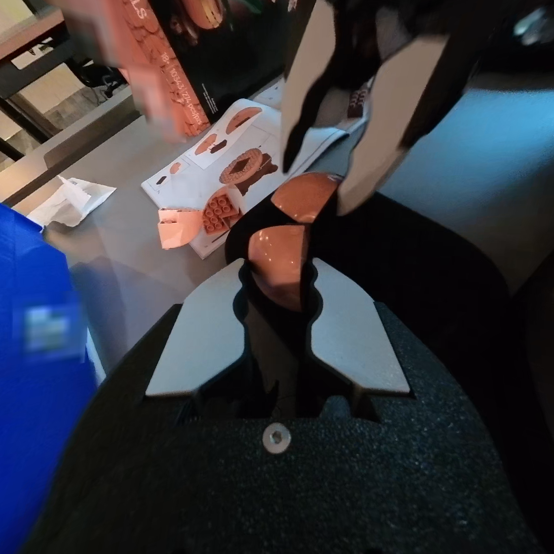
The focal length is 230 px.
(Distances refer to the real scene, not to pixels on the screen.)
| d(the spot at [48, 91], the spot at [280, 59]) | 436 cm |
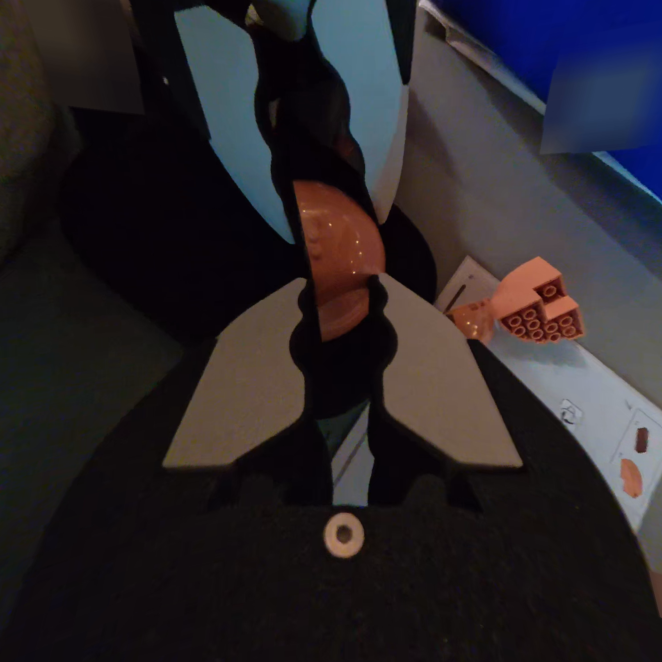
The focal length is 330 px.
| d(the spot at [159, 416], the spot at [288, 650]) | 5 cm |
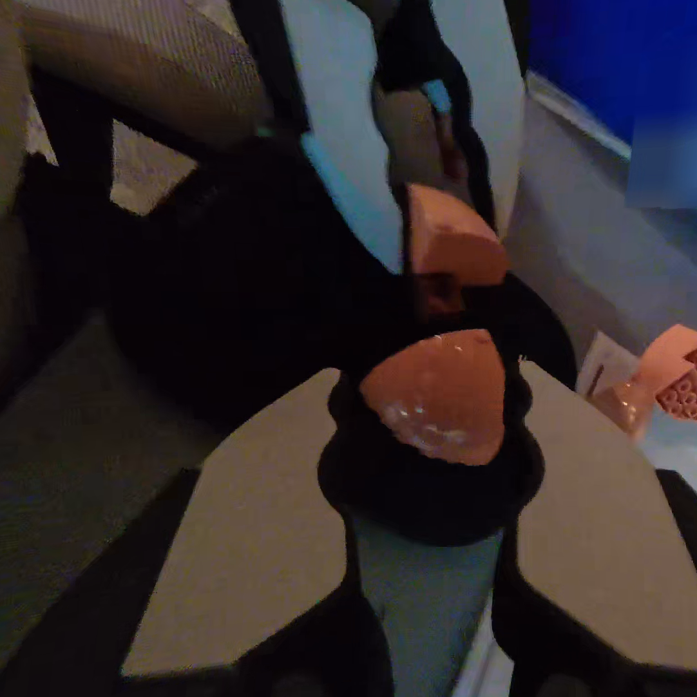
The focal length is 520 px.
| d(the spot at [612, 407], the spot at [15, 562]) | 21 cm |
